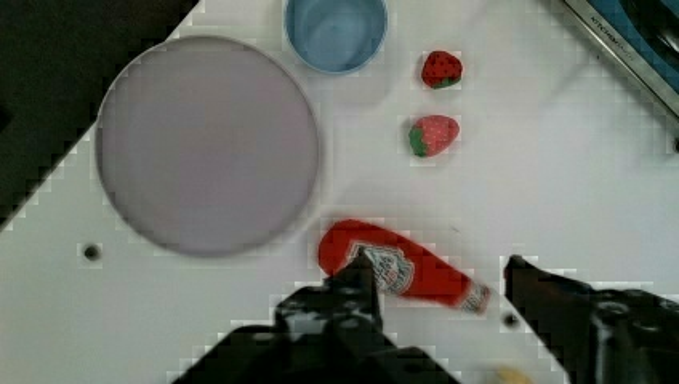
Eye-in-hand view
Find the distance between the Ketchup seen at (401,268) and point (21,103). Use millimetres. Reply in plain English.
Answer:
The Euclidean distance from the Ketchup seen at (401,268) to point (21,103) measures 1140 millimeters.
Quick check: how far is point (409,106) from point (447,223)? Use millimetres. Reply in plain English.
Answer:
Straight-line distance, point (409,106) to point (447,223): 144 millimeters.
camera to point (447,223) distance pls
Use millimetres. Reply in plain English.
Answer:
The distance between the lens and point (447,223) is 576 millimeters.
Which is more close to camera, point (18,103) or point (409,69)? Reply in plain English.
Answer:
Of point (18,103) and point (409,69), the one in front from the camera's view is point (409,69).
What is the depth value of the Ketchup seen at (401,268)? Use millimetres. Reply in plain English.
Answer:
From where the picture was taken, the Ketchup seen at (401,268) is about 552 millimeters away.
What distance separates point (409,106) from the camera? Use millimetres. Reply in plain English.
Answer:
Point (409,106) is at a depth of 575 millimeters.
